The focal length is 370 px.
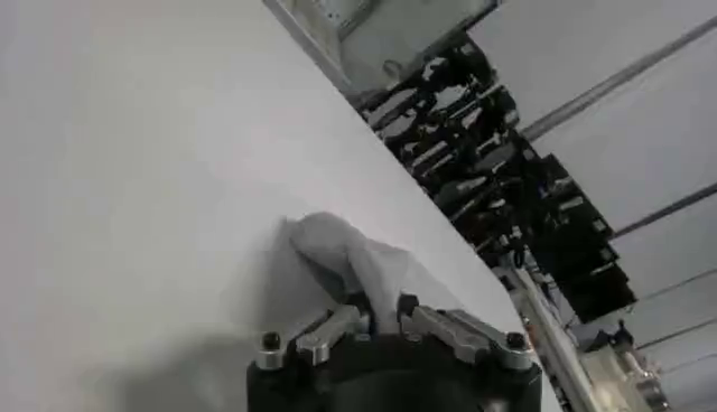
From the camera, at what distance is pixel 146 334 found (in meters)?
0.137

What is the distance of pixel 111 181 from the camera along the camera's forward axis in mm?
158

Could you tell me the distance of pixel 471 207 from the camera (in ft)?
4.963

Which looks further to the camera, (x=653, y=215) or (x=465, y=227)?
(x=653, y=215)

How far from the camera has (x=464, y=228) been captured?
4.923 feet

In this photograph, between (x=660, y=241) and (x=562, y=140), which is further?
(x=660, y=241)

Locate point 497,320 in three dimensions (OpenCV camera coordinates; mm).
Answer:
(244, 193, 649)

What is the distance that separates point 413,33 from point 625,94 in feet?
4.977

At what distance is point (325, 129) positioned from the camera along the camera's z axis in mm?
422

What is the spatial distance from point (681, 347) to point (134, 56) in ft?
17.218

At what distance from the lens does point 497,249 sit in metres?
1.569

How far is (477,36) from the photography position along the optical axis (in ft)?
4.897

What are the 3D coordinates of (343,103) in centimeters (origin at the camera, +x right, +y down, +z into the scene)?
(-2.4, -15.7, 54.2)

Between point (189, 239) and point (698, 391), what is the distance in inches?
243.57

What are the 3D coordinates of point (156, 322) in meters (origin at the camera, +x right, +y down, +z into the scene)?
(-0.079, 0.044, 0.143)

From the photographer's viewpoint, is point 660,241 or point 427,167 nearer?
point 427,167

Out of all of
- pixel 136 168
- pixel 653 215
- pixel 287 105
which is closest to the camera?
pixel 136 168

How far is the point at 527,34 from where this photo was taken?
1.523m

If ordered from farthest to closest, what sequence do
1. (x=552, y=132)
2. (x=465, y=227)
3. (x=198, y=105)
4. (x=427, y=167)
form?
(x=552, y=132) → (x=465, y=227) → (x=427, y=167) → (x=198, y=105)

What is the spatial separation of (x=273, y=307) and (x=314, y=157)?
18.3cm

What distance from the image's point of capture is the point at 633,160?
2.122 m

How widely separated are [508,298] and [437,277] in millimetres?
442

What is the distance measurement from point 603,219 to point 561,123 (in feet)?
1.783
